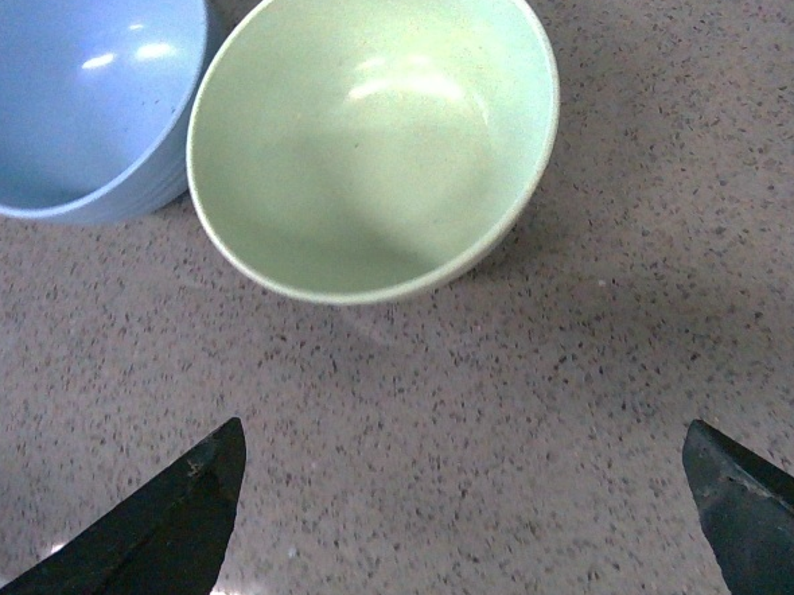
(1) Is the blue bowl at 92,66 closer to the image's right edge than to its left edge?
Solution: no
(2) Which image direction, left or right, takes a centred tool toward the blue bowl at 92,66?
Solution: left
